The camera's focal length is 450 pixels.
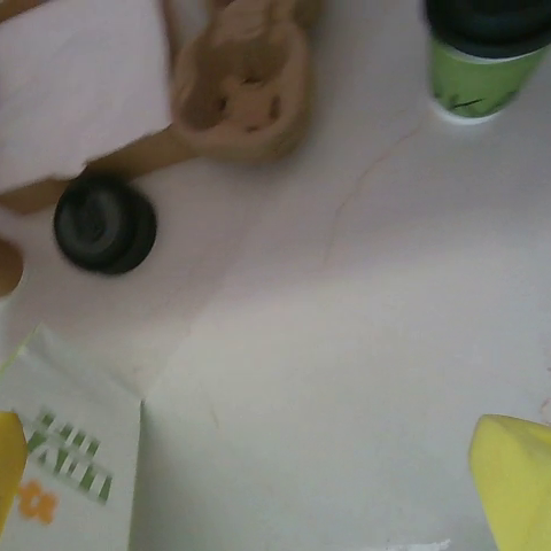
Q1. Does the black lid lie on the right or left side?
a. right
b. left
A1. a. right

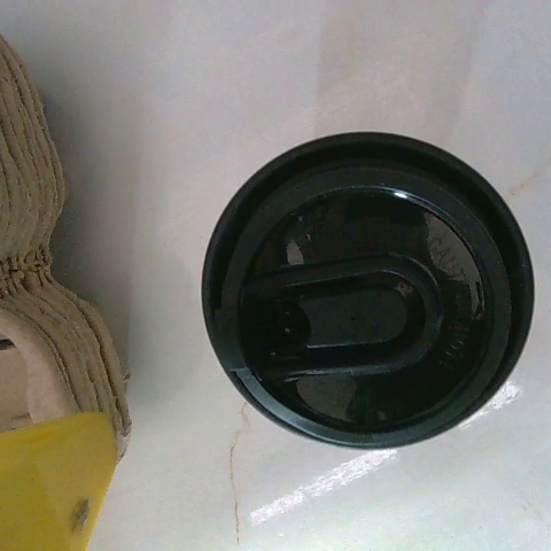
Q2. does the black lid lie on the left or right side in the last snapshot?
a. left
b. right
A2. b. right

